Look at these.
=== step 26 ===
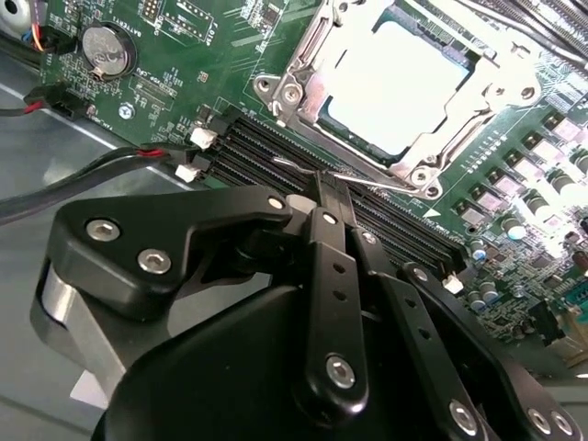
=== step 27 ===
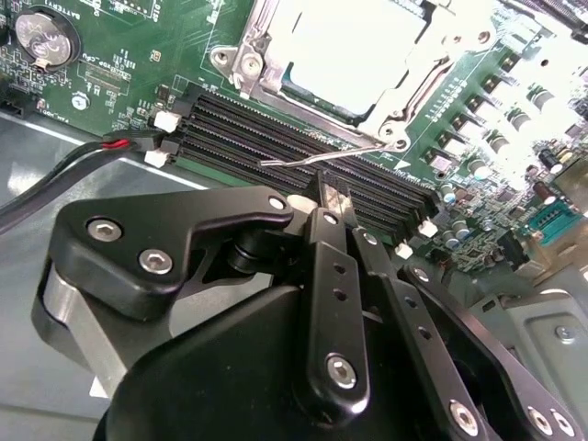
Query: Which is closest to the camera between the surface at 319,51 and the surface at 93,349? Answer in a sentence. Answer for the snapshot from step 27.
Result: Pretty sure it's the surface at 93,349.
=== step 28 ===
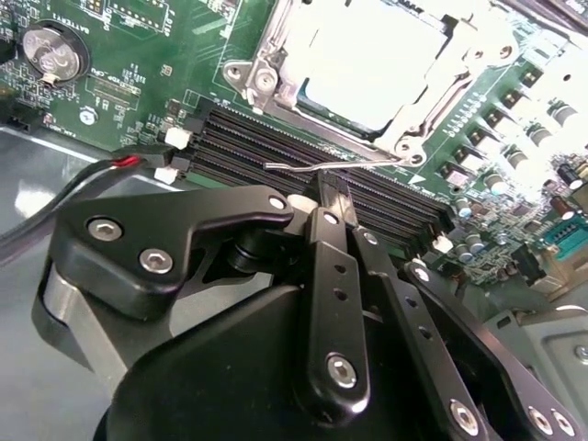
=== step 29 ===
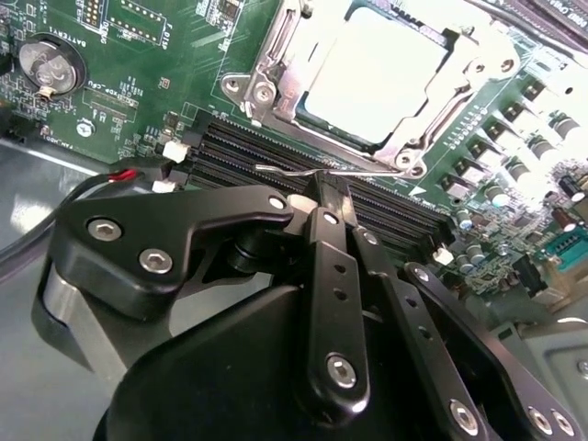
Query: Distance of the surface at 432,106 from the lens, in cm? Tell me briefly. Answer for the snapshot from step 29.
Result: 14.7 centimetres from the camera.
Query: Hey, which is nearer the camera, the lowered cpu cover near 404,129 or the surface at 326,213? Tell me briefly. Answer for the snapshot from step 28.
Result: The surface at 326,213, by the look of it.
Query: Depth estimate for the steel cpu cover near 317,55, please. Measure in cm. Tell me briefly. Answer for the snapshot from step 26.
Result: 14.4 centimetres.
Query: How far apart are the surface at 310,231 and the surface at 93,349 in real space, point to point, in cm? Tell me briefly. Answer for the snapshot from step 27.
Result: Roughly 6.4 centimetres in a straight line.
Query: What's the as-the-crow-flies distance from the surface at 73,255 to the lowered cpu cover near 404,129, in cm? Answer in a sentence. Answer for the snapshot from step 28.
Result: The distance is about 13.7 centimetres.
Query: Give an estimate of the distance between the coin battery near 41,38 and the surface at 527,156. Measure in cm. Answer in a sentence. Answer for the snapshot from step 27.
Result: They're about 23.0 centimetres apart.
